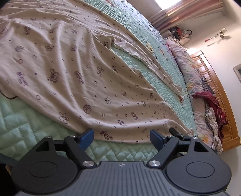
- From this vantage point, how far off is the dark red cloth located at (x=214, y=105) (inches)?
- Approx. 33.9 inches.
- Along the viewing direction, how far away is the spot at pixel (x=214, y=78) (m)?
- Approx. 1.280 metres.
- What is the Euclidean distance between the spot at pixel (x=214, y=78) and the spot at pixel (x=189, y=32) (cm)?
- Approx. 145.2 centimetres.
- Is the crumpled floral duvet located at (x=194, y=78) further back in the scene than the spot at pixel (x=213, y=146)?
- Yes.
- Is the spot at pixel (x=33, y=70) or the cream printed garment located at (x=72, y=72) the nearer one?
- The spot at pixel (x=33, y=70).
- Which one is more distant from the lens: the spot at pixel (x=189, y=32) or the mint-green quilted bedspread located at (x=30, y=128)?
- The spot at pixel (x=189, y=32).
